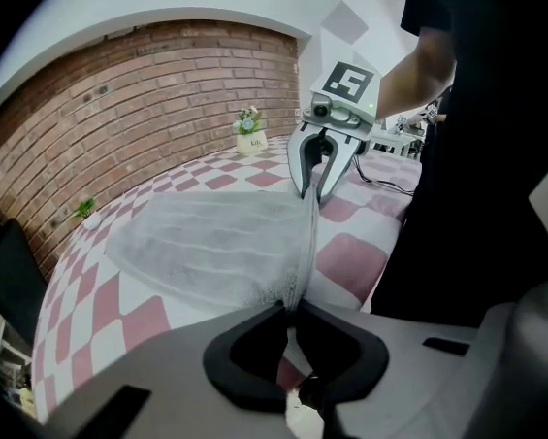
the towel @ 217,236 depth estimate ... 176 mm
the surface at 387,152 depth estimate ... 470 mm
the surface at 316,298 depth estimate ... 115 mm
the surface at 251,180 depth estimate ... 338 mm
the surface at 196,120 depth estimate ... 585 mm
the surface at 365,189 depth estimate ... 251 mm
